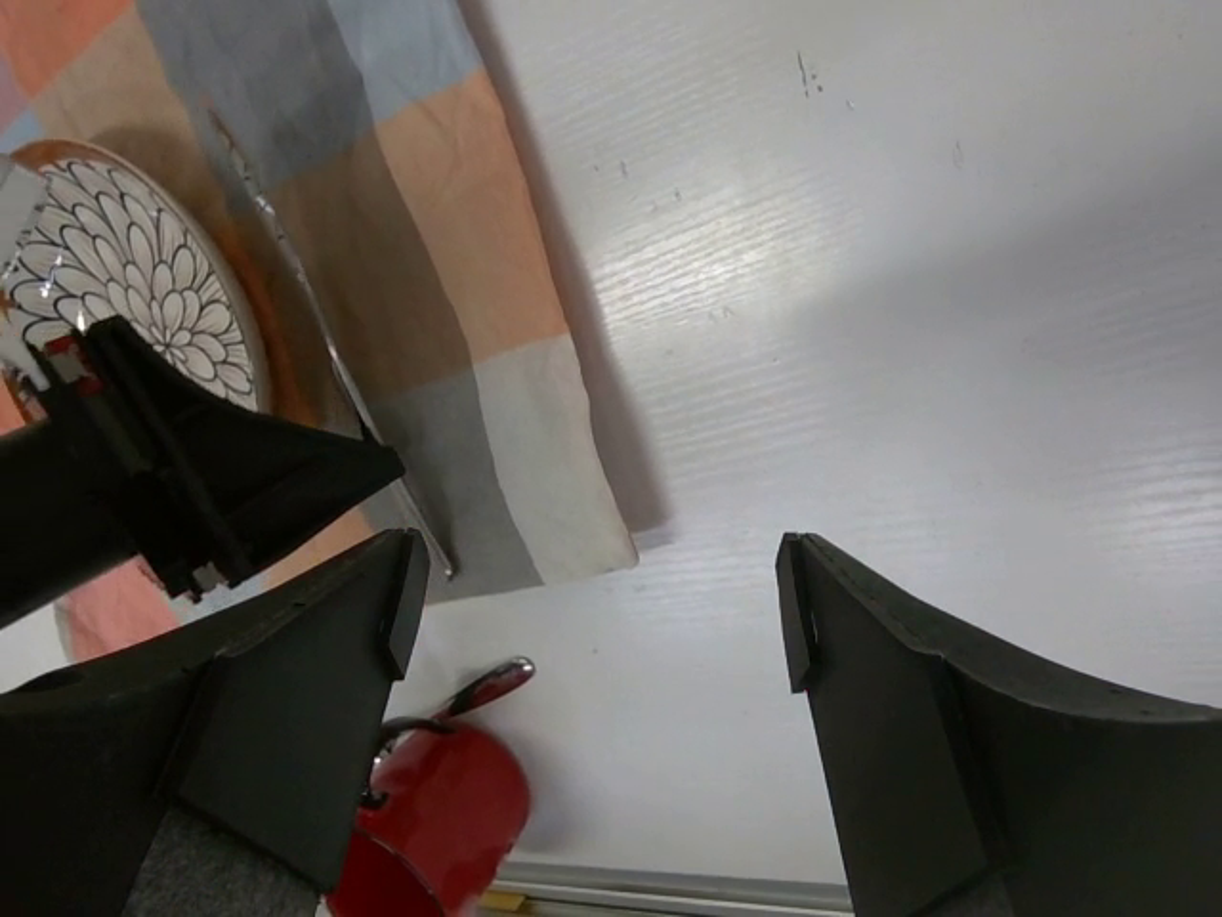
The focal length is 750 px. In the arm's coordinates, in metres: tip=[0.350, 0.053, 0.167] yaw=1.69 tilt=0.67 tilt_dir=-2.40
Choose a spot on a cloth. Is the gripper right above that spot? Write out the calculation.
Cloth: pixel (363, 113)
Spot straight below the gripper: (785, 379)
Gap right in the image ≈ -0.175 m
Gap up in the image ≈ 0.096 m
Image right, in the arm's axes = (cos(yaw), sin(yaw)) = (cos(1.69), sin(1.69)) = (-0.119, 0.993)
Image up, in the arm's axes = (-sin(yaw), cos(yaw)) = (-0.993, -0.119)
Move = gap right × image right + gap up × image up = -0.175 × (-0.119, 0.993) + 0.096 × (-0.993, -0.119) = (-0.075, -0.185) m
Target = tip + move = (0.350, 0.053) + (-0.075, -0.185) = (0.275, -0.132) m
Distance to move = √((-0.075)² + (-0.185)²) = 0.200 m
Lined up (within 0.02 m)? 0.200 ≥ 0.02, so no
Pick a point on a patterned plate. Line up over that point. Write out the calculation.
Patterned plate: pixel (111, 249)
Spot straight below the gripper: (785, 379)
Gap right in the image ≈ -0.351 m
Gap up in the image ≈ 0.039 m
Image right, in the arm's axes = (cos(yaw), sin(yaw)) = (cos(1.69), sin(1.69)) = (-0.119, 0.993)
Image up, in the arm's axes = (-sin(yaw), cos(yaw)) = (-0.993, -0.119)
Move = gap right × image right + gap up × image up = -0.351 × (-0.119, 0.993) + 0.039 × (-0.993, -0.119) = (0.003, -0.353) m
Target = tip + move = (0.350, 0.053) + (0.003, -0.353) = (0.353, -0.300) m
Distance to move = √(0.003² + (-0.353)²) = 0.353 m
Lined up before moving (within 0.02 m)? 0.353 ≥ 0.02, so no
